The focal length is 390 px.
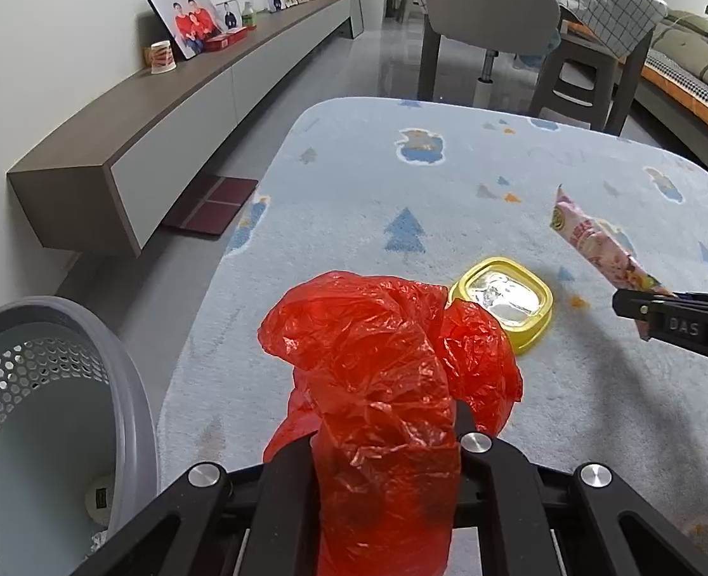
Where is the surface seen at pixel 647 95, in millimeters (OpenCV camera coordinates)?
(1665, -1107, 1565)

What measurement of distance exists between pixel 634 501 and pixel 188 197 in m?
1.187

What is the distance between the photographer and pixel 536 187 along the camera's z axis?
36.7cm

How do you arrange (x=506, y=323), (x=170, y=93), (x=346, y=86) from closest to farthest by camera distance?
(x=506, y=323)
(x=170, y=93)
(x=346, y=86)

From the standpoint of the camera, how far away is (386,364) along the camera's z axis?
0.275 feet

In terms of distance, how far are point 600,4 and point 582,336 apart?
1079 mm

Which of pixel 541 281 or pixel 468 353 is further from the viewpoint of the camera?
pixel 541 281

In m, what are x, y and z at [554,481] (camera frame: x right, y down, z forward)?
(0.042, 0.043, 0.069)

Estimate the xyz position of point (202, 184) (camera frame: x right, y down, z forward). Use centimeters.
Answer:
(-47.3, -31.0, 111.0)

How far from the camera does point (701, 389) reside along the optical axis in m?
0.200

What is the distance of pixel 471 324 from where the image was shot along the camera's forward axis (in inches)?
5.13

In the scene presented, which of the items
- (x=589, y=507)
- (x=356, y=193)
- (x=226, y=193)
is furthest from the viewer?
(x=226, y=193)

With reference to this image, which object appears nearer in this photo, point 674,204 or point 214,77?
point 674,204

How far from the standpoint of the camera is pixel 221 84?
854 mm

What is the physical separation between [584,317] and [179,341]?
29.37 inches

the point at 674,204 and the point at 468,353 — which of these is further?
the point at 674,204

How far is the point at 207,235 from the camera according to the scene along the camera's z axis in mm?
971

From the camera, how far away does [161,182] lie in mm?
697

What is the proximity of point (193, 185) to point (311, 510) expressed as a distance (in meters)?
1.205

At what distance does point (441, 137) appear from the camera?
43.3 cm

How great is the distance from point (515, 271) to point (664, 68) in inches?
85.94

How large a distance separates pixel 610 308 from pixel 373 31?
346.3cm

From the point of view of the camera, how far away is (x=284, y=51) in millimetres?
1258
